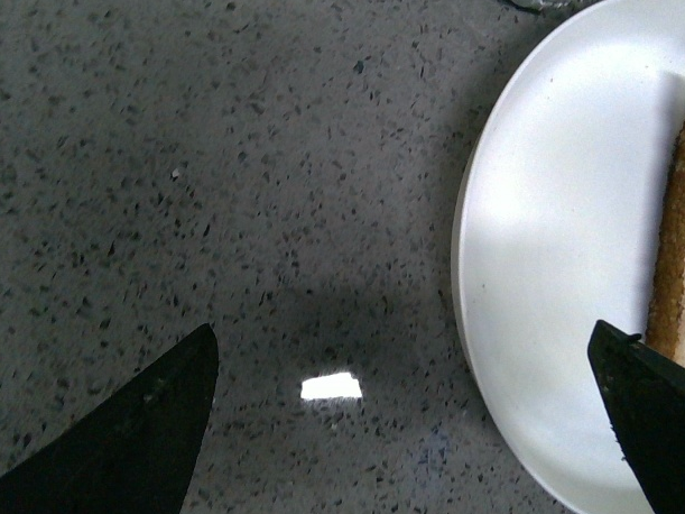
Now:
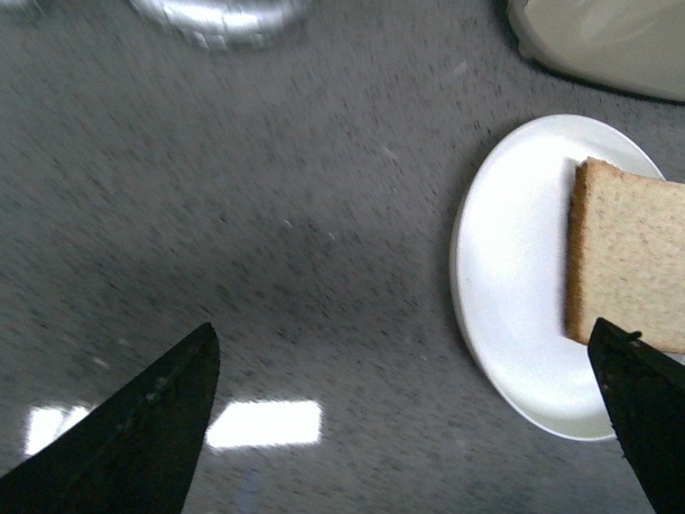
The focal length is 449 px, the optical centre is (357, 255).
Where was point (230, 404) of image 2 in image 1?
out of view
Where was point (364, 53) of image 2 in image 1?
out of view
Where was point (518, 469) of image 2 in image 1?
out of view
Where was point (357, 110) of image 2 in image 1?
out of view
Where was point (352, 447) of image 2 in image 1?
out of view
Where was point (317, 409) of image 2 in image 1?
out of view
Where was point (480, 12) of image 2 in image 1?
out of view
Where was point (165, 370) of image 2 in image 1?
on the gripper
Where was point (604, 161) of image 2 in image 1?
out of view
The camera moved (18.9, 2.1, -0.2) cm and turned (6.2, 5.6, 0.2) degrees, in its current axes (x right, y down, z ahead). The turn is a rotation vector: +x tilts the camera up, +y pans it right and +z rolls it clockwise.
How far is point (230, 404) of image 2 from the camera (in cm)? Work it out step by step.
Match in image 1: out of view, so can't triangulate
Depth ~ 18.9 cm
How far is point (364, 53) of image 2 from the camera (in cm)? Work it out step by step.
Match in image 1: out of view, so can't triangulate
Depth ~ 23.8 cm
